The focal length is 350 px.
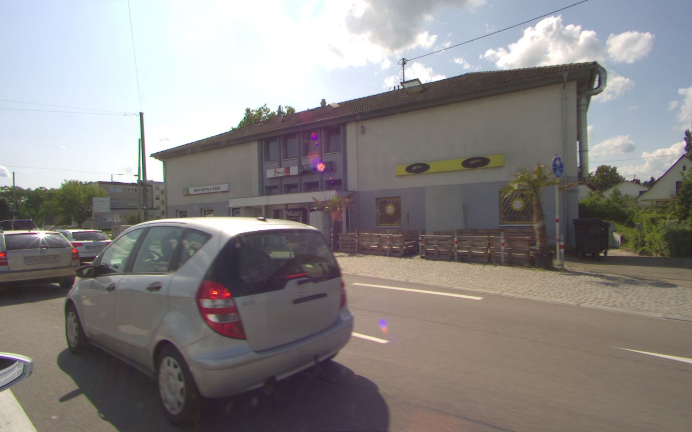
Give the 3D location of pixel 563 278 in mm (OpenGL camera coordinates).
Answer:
(5379, -1330, -8748)

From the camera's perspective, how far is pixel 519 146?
15.0 m

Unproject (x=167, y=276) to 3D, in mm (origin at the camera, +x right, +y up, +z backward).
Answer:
(-1500, -433, -2971)

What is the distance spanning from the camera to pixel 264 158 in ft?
74.1

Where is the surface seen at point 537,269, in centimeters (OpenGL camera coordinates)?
(535, -127, -989)

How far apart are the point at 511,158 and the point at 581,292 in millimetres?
8984

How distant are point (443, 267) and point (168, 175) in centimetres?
2469

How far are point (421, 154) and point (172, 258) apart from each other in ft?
49.2

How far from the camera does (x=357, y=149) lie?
18963 millimetres

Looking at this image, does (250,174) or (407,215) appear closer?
(407,215)

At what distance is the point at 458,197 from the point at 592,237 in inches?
235

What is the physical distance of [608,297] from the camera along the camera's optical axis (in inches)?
277

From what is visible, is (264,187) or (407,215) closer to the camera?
(407,215)

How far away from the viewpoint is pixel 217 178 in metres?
25.0

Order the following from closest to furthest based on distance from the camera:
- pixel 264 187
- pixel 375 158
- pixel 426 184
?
pixel 426 184
pixel 375 158
pixel 264 187

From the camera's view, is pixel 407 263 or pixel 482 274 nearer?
pixel 482 274

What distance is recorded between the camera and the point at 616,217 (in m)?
34.7

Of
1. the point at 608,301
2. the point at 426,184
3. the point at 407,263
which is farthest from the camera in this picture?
the point at 426,184

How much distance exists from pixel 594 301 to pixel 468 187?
9807 mm

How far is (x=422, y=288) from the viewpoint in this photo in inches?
335

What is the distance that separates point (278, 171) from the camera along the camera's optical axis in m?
21.7

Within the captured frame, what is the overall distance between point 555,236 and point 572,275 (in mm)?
6043

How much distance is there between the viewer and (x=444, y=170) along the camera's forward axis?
54.2 feet
